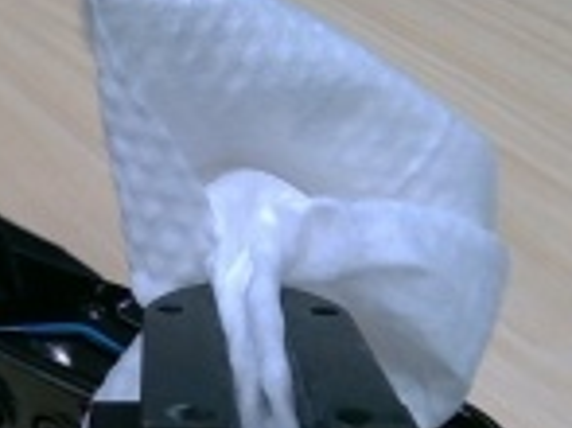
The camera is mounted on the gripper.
Operator: the camera and the surface at 457,418 more than 70 mm apart? Reply YES or NO.
Robot: YES.
Operator: Nearer to camera: the surface at 328,153, or the surface at 68,33?
Robot: surface at 328,153
Operator: Quick one: depth of the surface at 200,219? Use millimetres. Number only.
Robot: 115
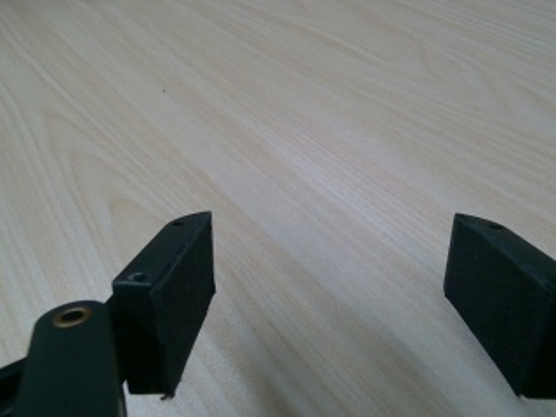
Operator: the camera and the surface at 523,131 more than 400 mm apart? Reply YES or NO.
Robot: NO.
Operator: Nearer to camera: the surface at 75,311, or the surface at 475,146?
Robot: surface at 75,311
Operator: Quick one: depth of the surface at 146,313? Use millimetres. Number only.
Robot: 66
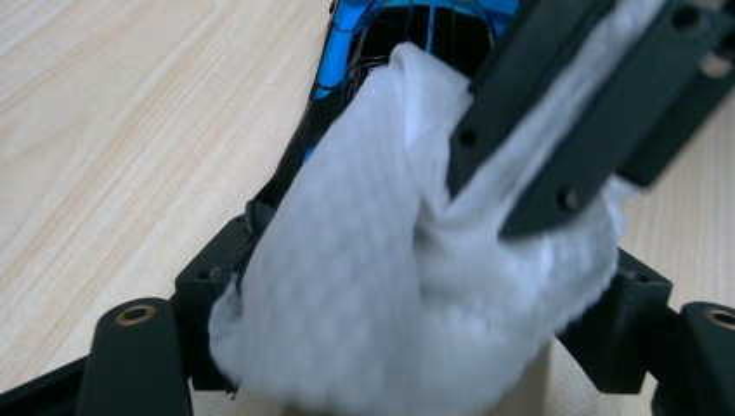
Operator: the camera and the surface at 66,44 more than 110 mm apart? Reply YES or NO.
Robot: YES.
Operator: Nearer to camera: the surface at 51,345, or the surface at 706,153?
Robot: surface at 51,345
Operator: Quick one: depth of the surface at 319,85? Use millimetres. Number only.
Robot: 94
